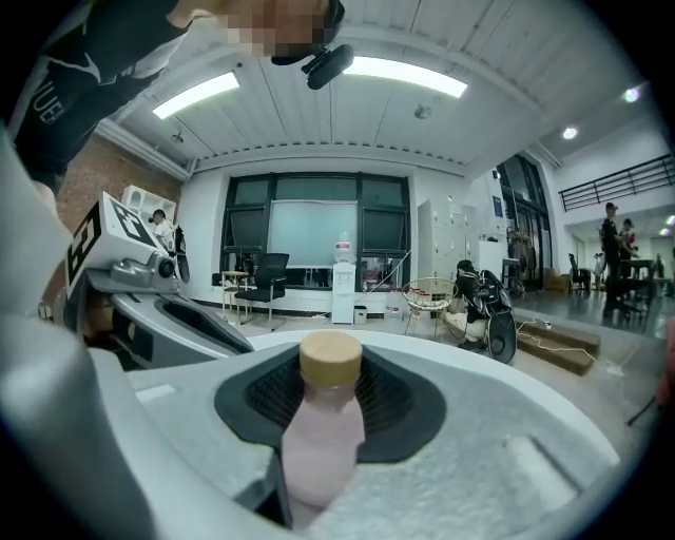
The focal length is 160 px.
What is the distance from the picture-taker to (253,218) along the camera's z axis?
2.802m

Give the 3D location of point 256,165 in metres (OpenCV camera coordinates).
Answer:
(-1.427, -1.851, 2.481)

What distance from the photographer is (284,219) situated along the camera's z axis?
9.283 ft

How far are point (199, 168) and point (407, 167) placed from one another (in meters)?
4.092

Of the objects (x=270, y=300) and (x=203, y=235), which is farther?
(x=203, y=235)

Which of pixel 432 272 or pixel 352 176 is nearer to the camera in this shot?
pixel 432 272

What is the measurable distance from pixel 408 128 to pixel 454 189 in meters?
1.479

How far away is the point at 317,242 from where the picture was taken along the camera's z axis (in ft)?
9.288

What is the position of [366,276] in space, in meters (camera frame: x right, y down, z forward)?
(0.569, 0.201, 2.784)

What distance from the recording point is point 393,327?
6.711 ft

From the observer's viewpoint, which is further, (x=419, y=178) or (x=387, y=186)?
(x=387, y=186)

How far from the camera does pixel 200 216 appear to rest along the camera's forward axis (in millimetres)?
2465

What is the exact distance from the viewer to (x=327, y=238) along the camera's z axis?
2832mm

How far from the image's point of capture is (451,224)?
2.017 meters

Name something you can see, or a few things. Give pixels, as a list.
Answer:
- small container [323, 437]

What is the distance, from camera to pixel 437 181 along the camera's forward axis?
2476 millimetres

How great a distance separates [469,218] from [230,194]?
4.398 m

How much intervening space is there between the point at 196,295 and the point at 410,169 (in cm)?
462.0
